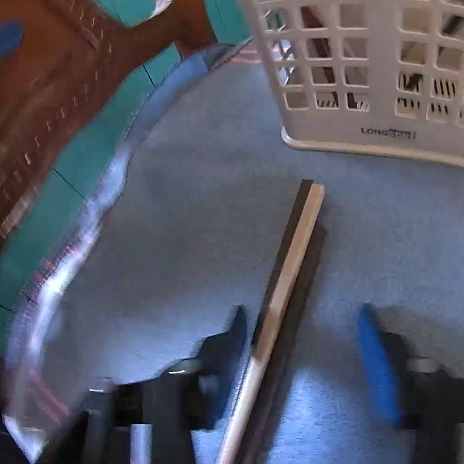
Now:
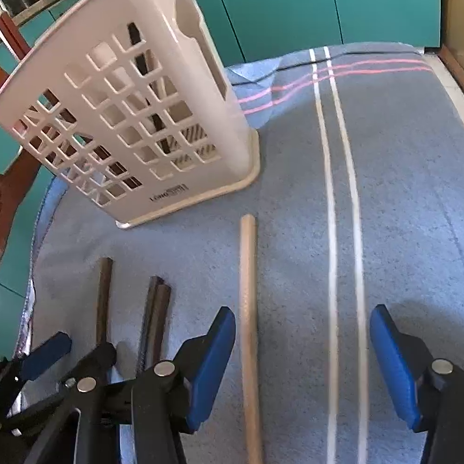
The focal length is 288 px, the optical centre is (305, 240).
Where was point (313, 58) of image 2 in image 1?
out of view
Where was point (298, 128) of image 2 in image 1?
out of view
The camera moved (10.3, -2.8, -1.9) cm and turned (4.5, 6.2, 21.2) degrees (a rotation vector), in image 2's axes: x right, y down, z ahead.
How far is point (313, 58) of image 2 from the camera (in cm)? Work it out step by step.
Same point in image 1: out of view, so can't triangulate
Estimated depth ≈ 21.3 cm
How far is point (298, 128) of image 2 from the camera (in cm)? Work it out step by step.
Same point in image 1: out of view, so can't triangulate
Estimated depth ≈ 19.0 cm
